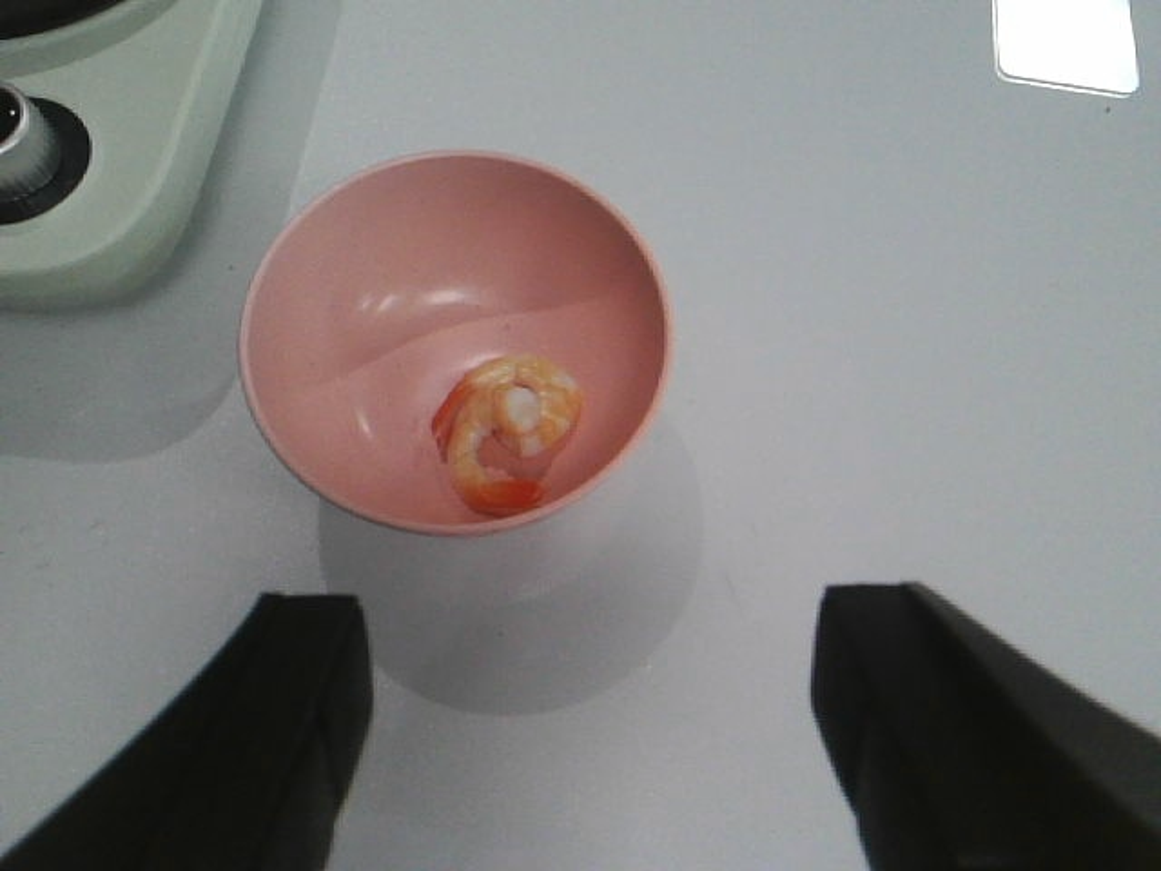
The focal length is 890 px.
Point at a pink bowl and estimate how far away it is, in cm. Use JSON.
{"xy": [438, 264], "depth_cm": 33.0}
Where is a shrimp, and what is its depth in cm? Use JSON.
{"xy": [517, 400], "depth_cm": 30.5}
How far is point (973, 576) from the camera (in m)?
0.321
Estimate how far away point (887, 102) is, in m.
0.402
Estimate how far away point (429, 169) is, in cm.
30.8
